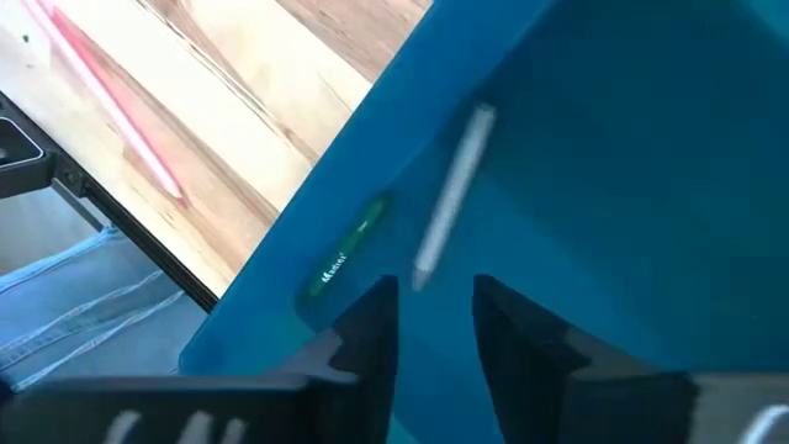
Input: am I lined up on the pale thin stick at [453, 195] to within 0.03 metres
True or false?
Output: true
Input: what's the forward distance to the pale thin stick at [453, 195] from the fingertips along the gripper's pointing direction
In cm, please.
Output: 6.3 centimetres in the pointing direction.
